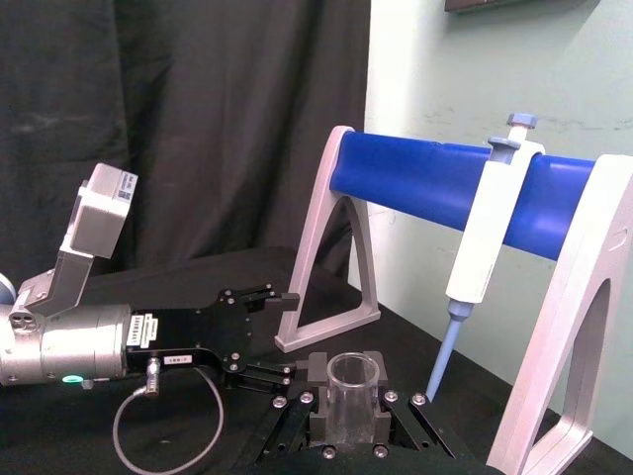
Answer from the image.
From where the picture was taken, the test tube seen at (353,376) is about 14.5cm away.
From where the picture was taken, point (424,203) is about 35.7cm away.
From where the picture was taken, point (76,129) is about 63.1cm away.
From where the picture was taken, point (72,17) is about 57.9cm away.
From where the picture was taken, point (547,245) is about 26.9cm away.
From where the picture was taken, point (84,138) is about 64.2cm away.
